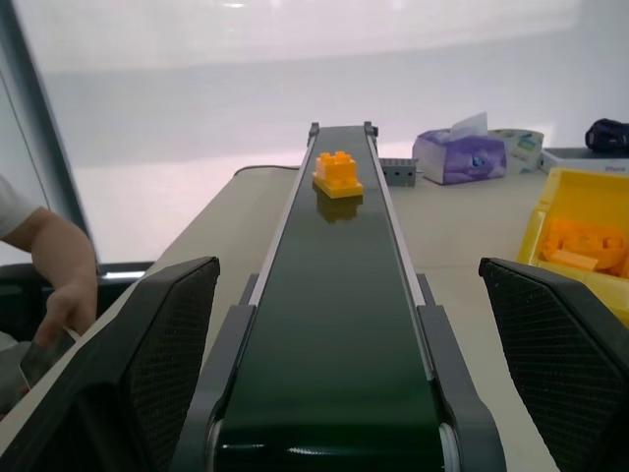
What distance is the surface at (162, 420) from the camera at? Measure in centimetres.
Roughly 6.7 cm.
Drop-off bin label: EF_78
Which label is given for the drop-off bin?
The drop-off bin's label is EF_78.
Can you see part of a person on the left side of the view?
Yes, an arm and hand.
Distance of the block at (337, 174) from the lens? Measure in centimetres.
35.3 cm from the camera.
Is the surface at (497, 452) nearer than 30 cm to the camera or not?
Yep
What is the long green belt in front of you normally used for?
It is a conveyor belt, used for moving items from one place to another.
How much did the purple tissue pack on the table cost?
I can't tell its price from the photo.
